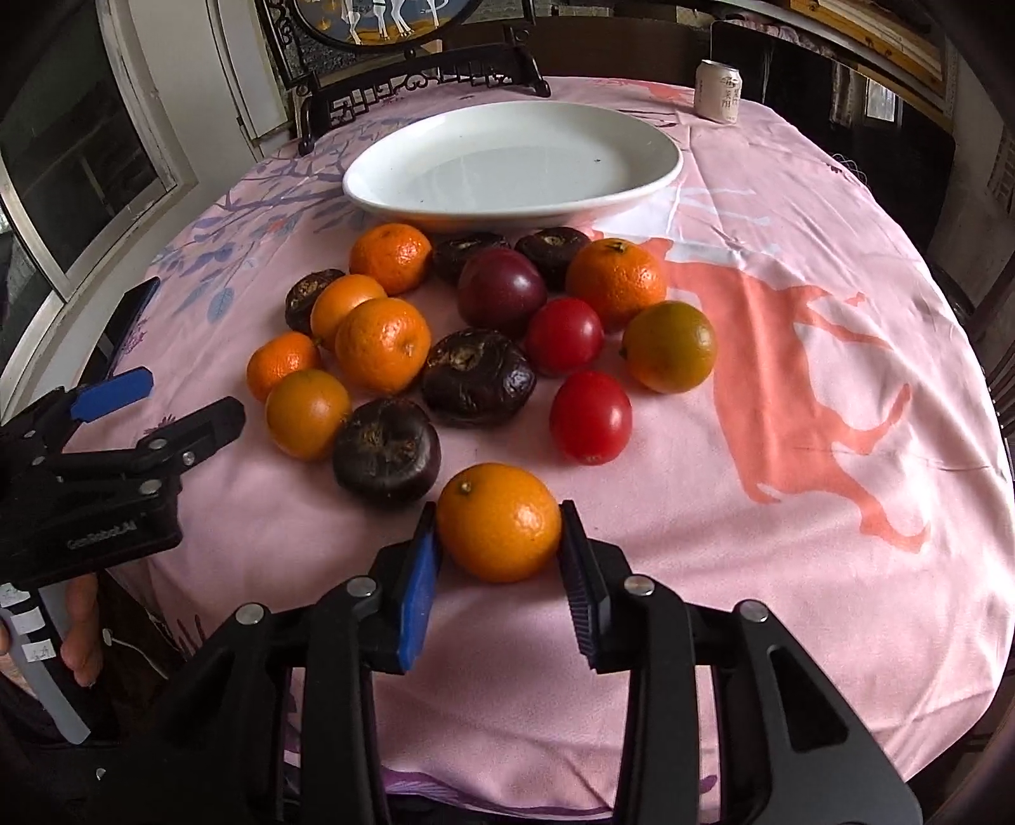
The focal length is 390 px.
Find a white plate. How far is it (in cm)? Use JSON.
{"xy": [523, 164], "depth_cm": 26.7}
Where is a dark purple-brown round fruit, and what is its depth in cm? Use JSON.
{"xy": [502, 290], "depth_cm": 15.2}
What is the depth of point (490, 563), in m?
0.095
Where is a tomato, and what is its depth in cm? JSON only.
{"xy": [590, 414], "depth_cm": 12.4}
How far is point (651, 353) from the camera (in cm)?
13.4
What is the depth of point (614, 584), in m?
0.077
